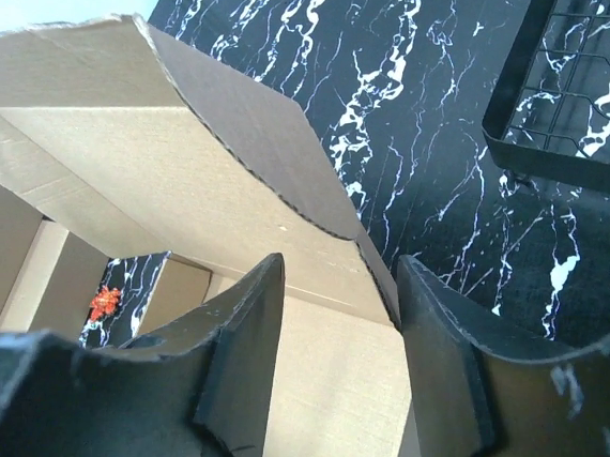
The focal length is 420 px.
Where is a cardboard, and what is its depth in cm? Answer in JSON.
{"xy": [54, 290], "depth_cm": 48.0}
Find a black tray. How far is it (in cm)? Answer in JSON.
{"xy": [595, 3], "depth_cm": 35.4}
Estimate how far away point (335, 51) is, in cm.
48.0
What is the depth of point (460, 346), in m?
0.072
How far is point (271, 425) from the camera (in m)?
0.351
